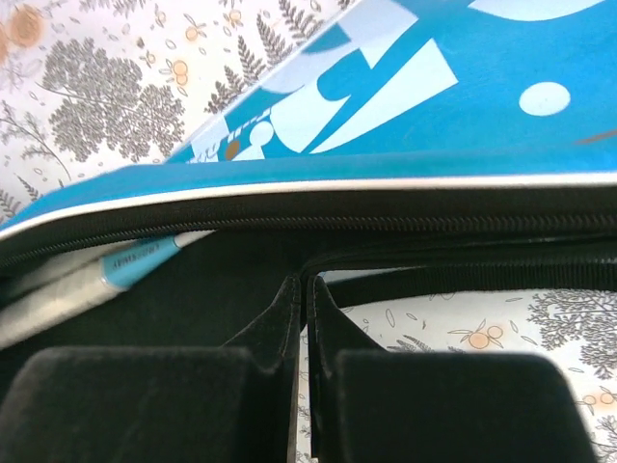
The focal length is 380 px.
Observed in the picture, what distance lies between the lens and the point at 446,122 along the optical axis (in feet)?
0.654

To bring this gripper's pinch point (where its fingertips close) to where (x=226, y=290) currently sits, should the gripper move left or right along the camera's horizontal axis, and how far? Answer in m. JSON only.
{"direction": "left", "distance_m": 0.042}

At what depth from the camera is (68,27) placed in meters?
0.282

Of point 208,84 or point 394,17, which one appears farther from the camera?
point 208,84

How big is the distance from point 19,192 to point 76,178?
62mm

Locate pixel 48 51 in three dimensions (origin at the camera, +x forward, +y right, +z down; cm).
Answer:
(28.9, -20.1, -14.2)

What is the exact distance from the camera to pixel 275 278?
0.190m

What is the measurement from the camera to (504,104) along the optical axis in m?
0.193

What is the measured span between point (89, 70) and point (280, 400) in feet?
1.028

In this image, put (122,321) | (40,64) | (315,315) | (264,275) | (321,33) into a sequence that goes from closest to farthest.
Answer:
(315,315) → (264,275) → (122,321) → (321,33) → (40,64)

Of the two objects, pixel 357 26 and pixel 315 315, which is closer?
pixel 315 315

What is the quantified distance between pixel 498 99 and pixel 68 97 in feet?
0.991

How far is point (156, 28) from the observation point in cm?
26.3

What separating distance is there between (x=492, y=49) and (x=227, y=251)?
0.573 ft

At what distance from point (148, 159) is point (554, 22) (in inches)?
10.41

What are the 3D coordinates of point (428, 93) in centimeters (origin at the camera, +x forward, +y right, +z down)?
(20.5, 6.5, -7.8)

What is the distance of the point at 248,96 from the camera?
0.250 m

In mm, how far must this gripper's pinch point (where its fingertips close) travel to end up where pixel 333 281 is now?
85

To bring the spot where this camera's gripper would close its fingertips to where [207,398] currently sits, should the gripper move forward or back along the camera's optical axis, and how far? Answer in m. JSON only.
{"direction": "back", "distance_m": 0.117}

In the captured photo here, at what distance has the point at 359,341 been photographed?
84 millimetres

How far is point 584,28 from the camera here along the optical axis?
0.613ft

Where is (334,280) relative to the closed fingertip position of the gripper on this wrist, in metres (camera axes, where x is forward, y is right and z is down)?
(0.082, 0.017, 0.008)

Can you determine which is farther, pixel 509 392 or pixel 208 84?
pixel 208 84

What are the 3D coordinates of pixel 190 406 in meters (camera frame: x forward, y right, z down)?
(0.031, -0.010, 0.014)

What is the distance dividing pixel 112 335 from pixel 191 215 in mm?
132

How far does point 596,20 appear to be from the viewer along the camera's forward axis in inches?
7.32

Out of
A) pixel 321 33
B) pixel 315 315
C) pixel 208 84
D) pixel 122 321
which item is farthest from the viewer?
pixel 208 84
